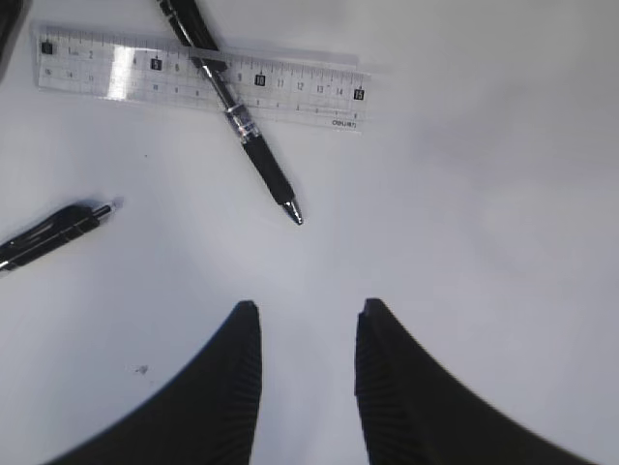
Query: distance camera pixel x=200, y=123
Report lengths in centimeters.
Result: 24.7
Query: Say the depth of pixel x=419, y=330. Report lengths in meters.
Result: 0.299
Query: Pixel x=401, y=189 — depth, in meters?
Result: 0.275
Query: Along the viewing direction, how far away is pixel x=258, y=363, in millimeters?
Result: 108
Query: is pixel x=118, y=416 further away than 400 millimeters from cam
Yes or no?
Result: No.
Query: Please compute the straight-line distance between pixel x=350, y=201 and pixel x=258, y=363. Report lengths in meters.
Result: 0.172
